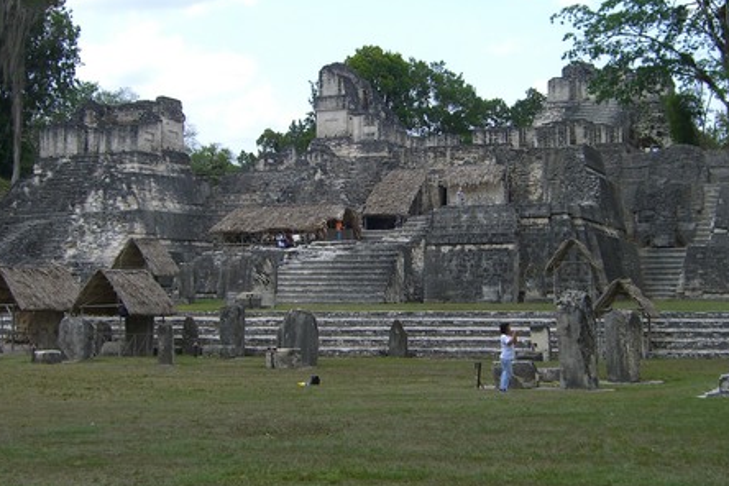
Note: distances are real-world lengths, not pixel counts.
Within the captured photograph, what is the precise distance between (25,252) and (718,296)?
19682 millimetres

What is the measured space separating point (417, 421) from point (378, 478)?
3.21 metres

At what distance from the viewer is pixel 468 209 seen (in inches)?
1245

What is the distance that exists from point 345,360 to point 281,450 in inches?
465

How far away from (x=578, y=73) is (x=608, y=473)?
139ft

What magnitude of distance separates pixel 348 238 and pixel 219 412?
23537 millimetres

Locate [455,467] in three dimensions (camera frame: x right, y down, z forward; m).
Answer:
(0.64, 1.58, 9.05)

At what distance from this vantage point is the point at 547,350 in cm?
2040

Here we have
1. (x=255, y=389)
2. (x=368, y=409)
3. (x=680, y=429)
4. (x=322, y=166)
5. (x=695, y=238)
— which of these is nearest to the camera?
(x=680, y=429)

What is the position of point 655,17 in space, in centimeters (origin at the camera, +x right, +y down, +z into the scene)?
(880, -681, 3853)

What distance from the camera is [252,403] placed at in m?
13.8

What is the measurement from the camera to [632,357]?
16047 millimetres

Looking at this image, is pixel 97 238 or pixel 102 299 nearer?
pixel 102 299

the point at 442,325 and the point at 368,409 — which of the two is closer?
the point at 368,409

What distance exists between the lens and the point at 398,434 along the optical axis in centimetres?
1080

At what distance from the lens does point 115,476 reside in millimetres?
8698

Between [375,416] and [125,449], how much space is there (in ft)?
9.73

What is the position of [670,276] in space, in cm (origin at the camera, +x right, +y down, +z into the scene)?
(790, 87, 3292)

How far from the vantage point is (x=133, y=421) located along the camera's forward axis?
1201cm

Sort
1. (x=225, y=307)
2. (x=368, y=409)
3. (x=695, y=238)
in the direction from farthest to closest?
(x=695, y=238) > (x=225, y=307) > (x=368, y=409)

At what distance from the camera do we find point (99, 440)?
34.6 feet

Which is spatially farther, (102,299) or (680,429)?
(102,299)

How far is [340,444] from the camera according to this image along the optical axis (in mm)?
10216
